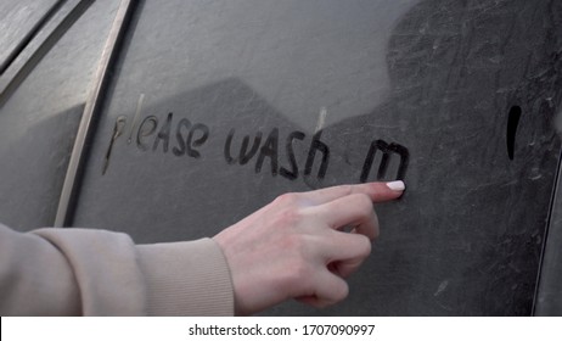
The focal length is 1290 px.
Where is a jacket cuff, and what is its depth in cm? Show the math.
Position in the image: (186, 279)
Edges: (139, 263), (232, 294)
Apparent size = sqrt((232 - 139)^2 + (294 - 263)^2) = 98 px
Actual size ≈ 7.0 cm
Distance = focal length * actual size / apparent size = 1290 * 7.0 / 98 = 92.1 cm
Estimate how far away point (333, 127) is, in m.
1.025
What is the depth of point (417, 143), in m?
0.978
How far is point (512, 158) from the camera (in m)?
0.942
